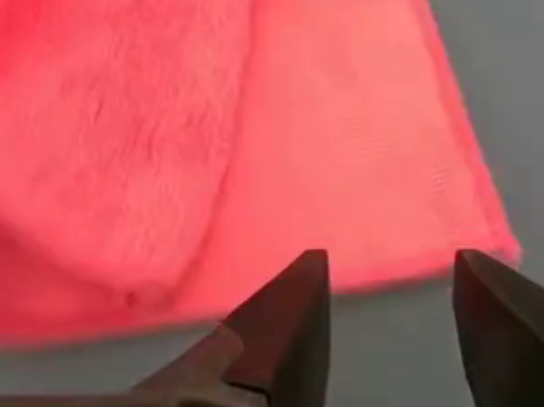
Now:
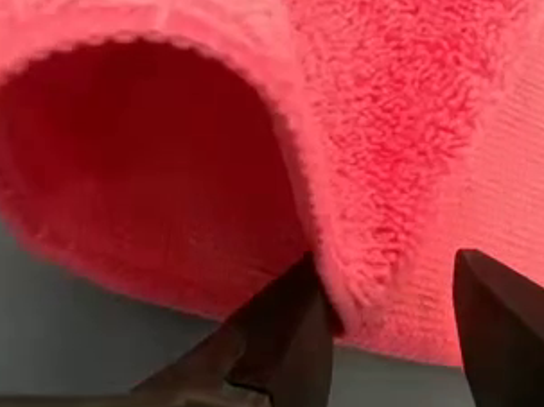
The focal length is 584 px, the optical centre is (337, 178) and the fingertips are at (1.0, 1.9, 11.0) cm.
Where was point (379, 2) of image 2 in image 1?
[105, 76]
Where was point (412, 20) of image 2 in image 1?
[137, 74]
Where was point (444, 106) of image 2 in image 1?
[186, 122]
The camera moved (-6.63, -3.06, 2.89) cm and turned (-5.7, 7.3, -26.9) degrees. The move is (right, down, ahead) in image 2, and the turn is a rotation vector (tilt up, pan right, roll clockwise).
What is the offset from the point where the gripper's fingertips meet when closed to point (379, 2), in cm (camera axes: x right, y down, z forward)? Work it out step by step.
In image 1: (105, 76)
Lens distortion: small
With the camera's turn undone = (105, 76) rotated by (5.7, -7.3, 26.9) degrees = (101, -112)
Parallax in x = 101 − 379 = -278 px
Pixels from centre = 101 − 337 = -236 px
Depth = (focal length × move right − pixels from centre × move ahead) / parallax = (584 × (-6.63) − (-236) × 2.89) / (-278) = (-3871.92 − (-682.04)) / (-278) = -3189.88 / (-278) = 11.5 cm
Right of the camera = (x − centre x) × depth / focal length = (379 − 337) × 11.5 / 584 = 0.8 cm
Down from the camera = (y − centre y) × depth / focal length = (2 − 178) × 11.5 / 584 = -3.5 cm
Offset = (right, down, depth) − fingertips = (0.8, -3.5, 11.5) − (1.0, 1.9, 11.0) = (-0.2, -5.4, 0.5) cm
Between the fingers? no
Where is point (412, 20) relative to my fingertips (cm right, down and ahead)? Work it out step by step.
In image 1: (137, 74)
Lens distortion: small
With the camera's turn undone = (137, 74) rotated by (5.7, -7.3, 26.9) degrees = (135, -96)
Parallax in x = 135 − 412 = -277 px
Pixels from centre = 135 − 337 = -202 px
Depth = (focal length × move right − pixels from centre × move ahead) / parallax = (584 × (-6.63) − (-202) × 2.89) / (-277) = (-3871.92 − (-583.78)) / (-277) = -3288.14 / (-277) = 11.9 cm
Right of the camera = (x − centre x) × depth / focal length = (412 − 337) × 11.9 / 584 = 1.5 cm
Down from the camera = (y − centre y) × depth / focal length = (20 − 178) × 11.9 / 584 = -3.2 cm
Offset = (right, down, depth) − fingertips = (1.5, -3.2, 11.9) − (1.0, 1.9, 11.0) = (0.5, -5.1, 0.9) cm
Between the fingers? no
